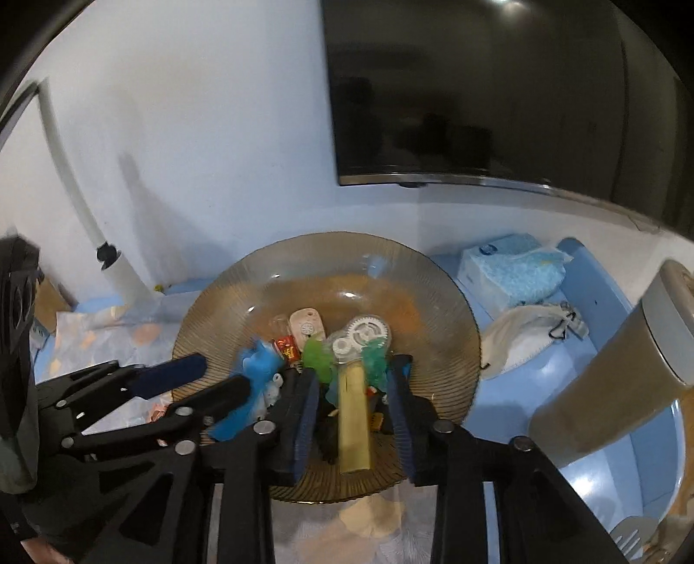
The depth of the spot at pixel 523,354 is 25 centimeters.
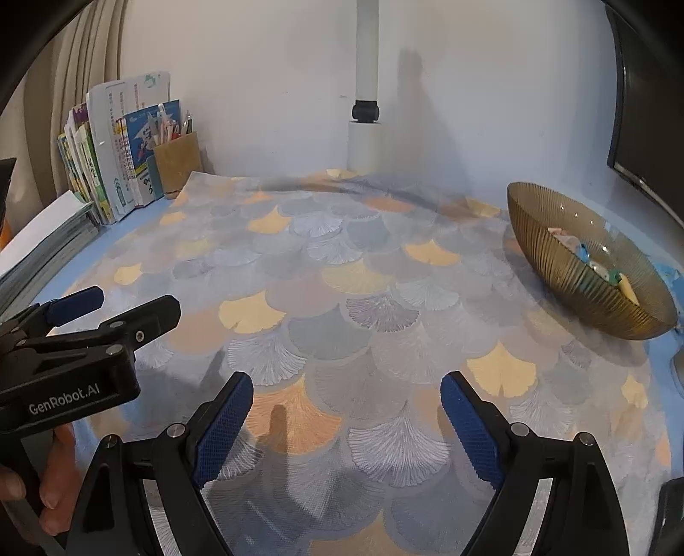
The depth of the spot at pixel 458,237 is 28 centimeters.
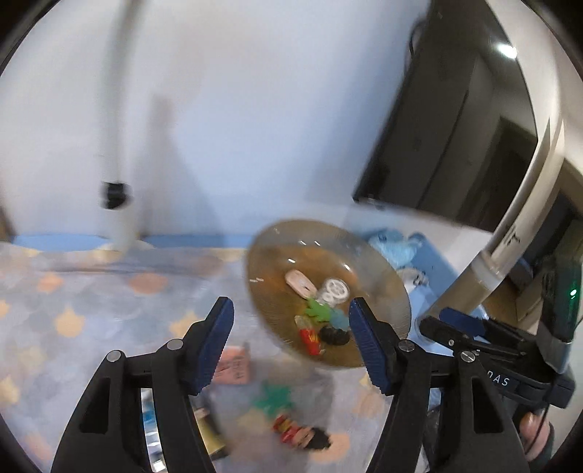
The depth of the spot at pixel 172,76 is 20 centimeters.
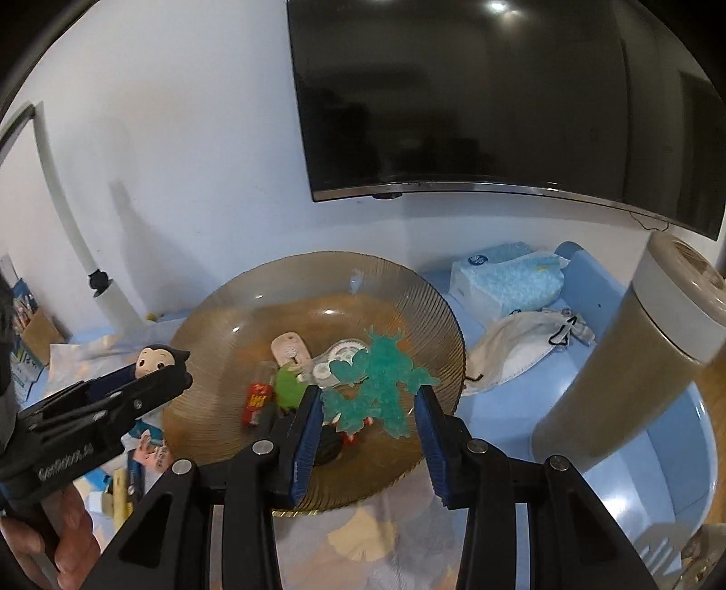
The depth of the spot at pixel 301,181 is 29 centimeters.
